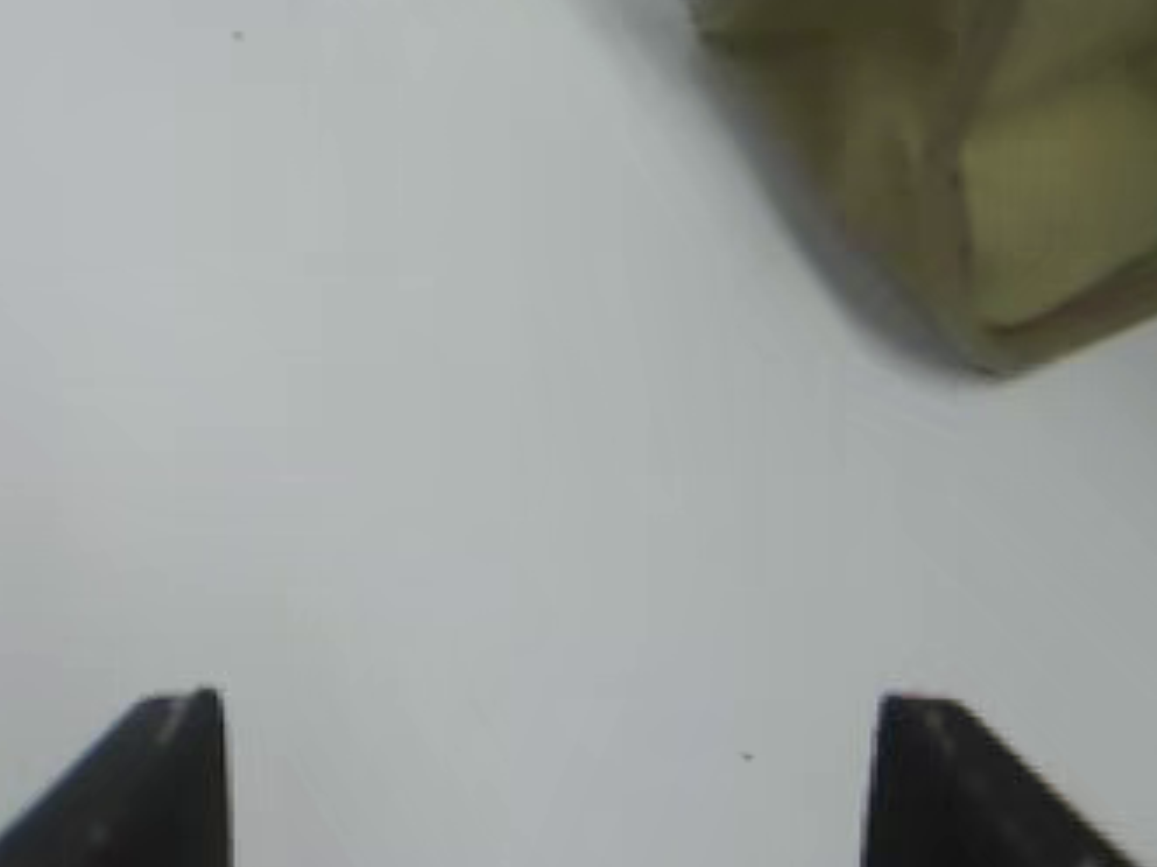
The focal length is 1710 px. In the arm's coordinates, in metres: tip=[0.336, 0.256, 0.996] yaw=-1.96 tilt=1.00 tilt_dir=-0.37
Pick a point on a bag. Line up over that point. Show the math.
Bag: pixel (1141, 1)
Spot straight below the gripper: below the image
Gap right in the image ≈ 0.128 m
Gap up in the image ≈ 0.241 m
Image right, in the arm's axes = (cos(yaw), sin(yaw)) = (cos(-1.96), sin(-1.96)) = (-0.379, -0.925)
Image up, in the arm's axes = (-sin(yaw), cos(yaw)) = (0.925, -0.379)
Move = gap right · image right + gap up · image up = 0.128 · (-0.379, -0.925) + 0.241 · (0.925, -0.379) = (0.174, -0.210) m
Goal = tip + move = (0.336, 0.256) + (0.174, -0.210) = (0.510, 0.046) m
Length of the move = √(0.174² + (-0.210)²) = 0.273 m
Lined up to begin with (within 0.02 m)? 0.273 ≥ 0.02, so no
